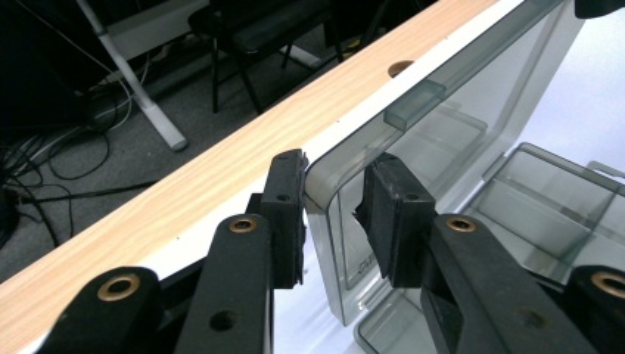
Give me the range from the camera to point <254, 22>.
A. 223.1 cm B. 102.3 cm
B.

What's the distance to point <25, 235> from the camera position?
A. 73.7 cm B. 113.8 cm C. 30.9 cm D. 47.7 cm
B.

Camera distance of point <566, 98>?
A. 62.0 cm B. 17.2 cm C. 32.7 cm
C.

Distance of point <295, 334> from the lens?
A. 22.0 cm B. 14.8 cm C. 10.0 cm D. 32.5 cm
A.

